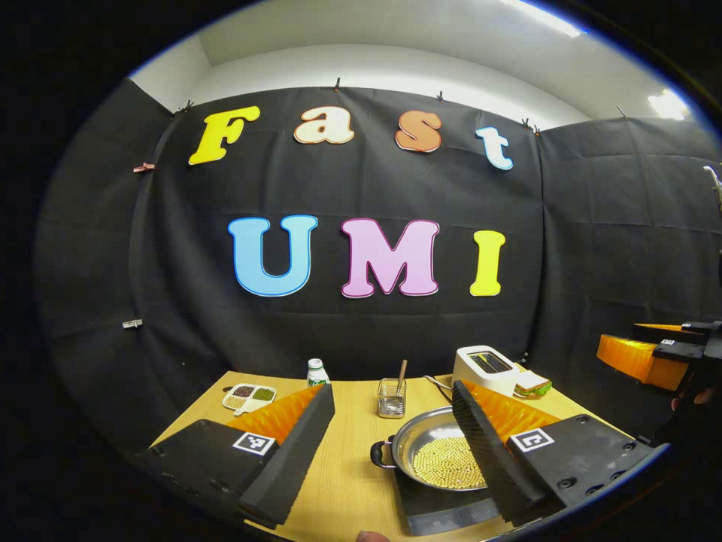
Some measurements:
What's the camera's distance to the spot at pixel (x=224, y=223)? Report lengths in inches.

32.2

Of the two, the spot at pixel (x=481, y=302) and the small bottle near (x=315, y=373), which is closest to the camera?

small bottle near (x=315, y=373)

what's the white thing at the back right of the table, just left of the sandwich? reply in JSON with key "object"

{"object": "toaster"}

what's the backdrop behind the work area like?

It's black fabric hung up with clips, with big colourful letters on it.

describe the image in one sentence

A fisheye view past two black-and-orange gripper fingers shows a light wood table with a metal pan of yellow bits, a wire basket, a toaster, a sandwich, a bottle and a divided tray, in front of a black curtain reading "Fast UMI".

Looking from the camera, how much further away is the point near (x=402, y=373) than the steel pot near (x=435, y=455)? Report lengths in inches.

12.3

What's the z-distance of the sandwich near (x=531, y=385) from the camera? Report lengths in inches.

19.4

